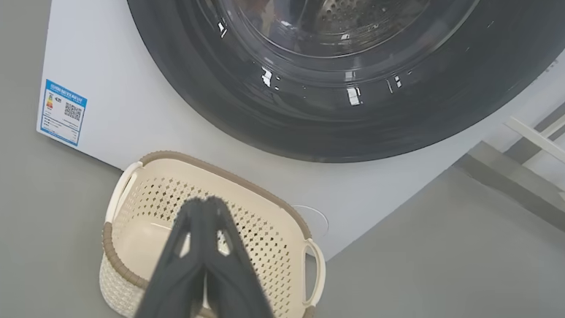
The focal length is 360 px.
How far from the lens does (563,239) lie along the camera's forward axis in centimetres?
138.3

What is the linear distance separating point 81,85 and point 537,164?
149.5 centimetres

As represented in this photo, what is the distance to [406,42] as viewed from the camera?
1.408 feet

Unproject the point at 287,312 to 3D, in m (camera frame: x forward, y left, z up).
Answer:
(0.472, -0.006, -0.194)

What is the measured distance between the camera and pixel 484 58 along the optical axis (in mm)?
392

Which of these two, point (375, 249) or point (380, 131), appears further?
point (375, 249)

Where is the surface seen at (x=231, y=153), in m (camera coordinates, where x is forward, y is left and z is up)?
(0.511, 0.072, 0.008)

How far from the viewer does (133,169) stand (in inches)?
16.30

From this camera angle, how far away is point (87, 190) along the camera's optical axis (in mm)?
503

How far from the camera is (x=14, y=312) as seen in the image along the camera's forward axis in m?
0.356

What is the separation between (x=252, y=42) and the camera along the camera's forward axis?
427mm

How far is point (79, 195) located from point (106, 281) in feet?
0.588

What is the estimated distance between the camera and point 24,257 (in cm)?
39.5

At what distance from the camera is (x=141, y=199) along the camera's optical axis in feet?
1.622

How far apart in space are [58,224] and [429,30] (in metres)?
0.515

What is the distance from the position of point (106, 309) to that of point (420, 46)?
0.481 m

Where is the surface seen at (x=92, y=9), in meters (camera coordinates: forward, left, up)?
(0.378, 0.218, 0.174)

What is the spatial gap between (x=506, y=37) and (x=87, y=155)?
1.850 feet

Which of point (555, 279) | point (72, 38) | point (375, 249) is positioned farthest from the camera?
point (555, 279)

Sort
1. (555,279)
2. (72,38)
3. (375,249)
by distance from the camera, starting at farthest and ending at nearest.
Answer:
1. (555,279)
2. (375,249)
3. (72,38)

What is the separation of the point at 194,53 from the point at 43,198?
30.0 centimetres

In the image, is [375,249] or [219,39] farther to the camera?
[375,249]

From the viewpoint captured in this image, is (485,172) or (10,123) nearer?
(10,123)
